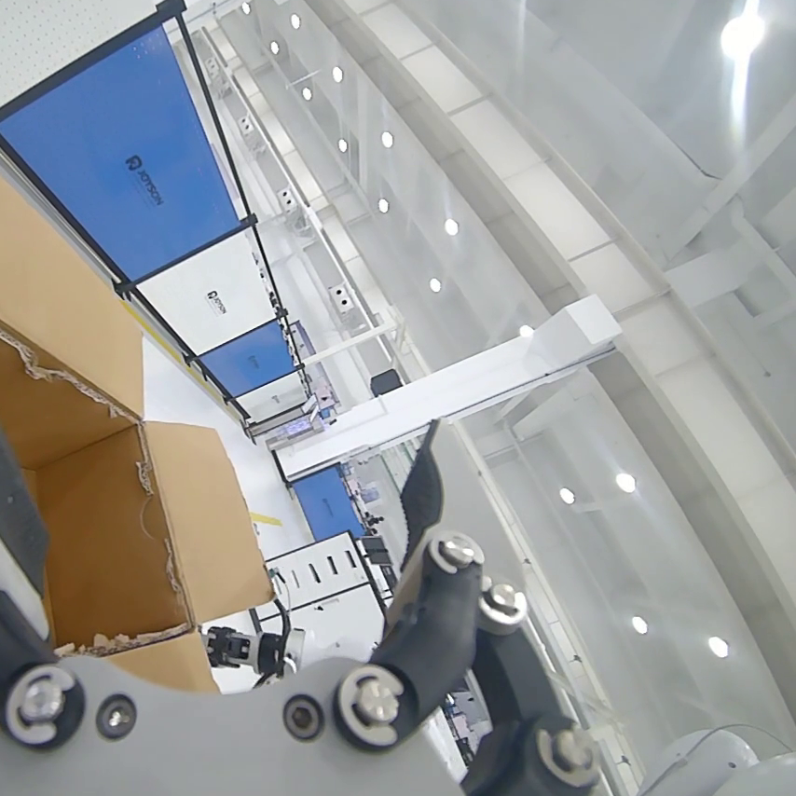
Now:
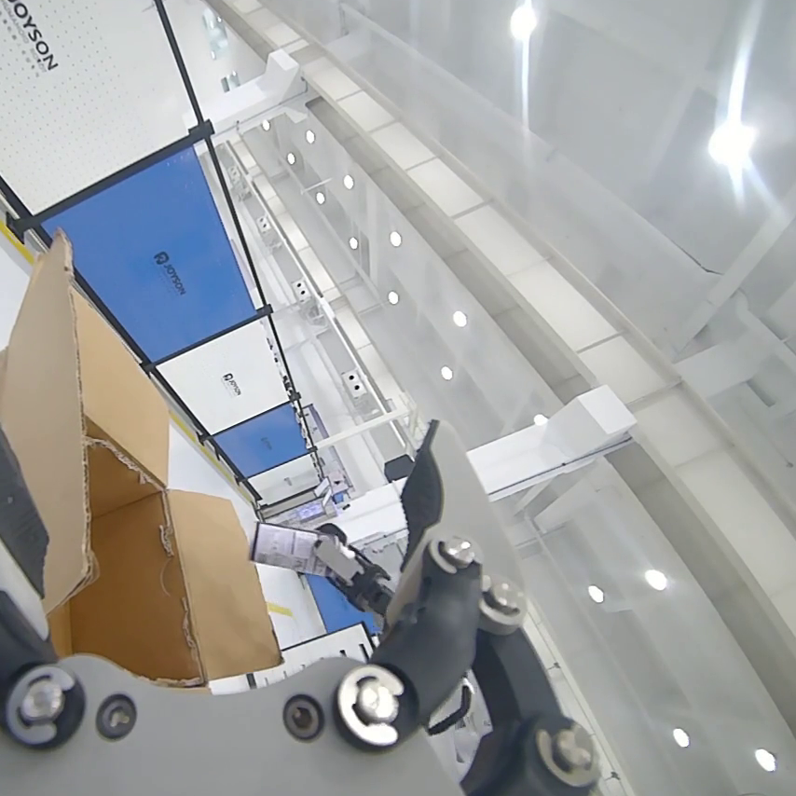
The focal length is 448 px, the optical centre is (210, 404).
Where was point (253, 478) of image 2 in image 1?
[242, 397]
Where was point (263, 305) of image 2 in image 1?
[247, 215]
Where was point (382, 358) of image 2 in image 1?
[370, 270]
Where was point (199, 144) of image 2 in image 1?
[171, 27]
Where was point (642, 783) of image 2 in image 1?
[604, 668]
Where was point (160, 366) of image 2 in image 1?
[141, 285]
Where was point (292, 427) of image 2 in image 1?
[279, 344]
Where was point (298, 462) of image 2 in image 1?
[286, 380]
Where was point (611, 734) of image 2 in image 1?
[574, 620]
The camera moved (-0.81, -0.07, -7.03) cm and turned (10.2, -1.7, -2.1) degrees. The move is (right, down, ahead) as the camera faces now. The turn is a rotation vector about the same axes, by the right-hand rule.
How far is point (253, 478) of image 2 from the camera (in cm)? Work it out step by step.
In image 1: (242, 397)
Lens distortion: small
With the camera's turn undone = (242, 397) rotated by (-10.2, 1.7, 2.1) degrees = (255, 479)
Disparity in x = 255 - 253 = 2 px, too small to triangulate
Depth by eye ~ 506.8 cm
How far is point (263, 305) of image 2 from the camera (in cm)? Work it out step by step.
In image 1: (247, 215)
Lens distortion: small
With the camera's turn undone = (247, 215) rotated by (-10.2, 1.7, 2.1) degrees = (263, 304)
Disparity in y = 304 - 305 = -1 px, too small to triangulate
Depth by eye ~ 320.4 cm
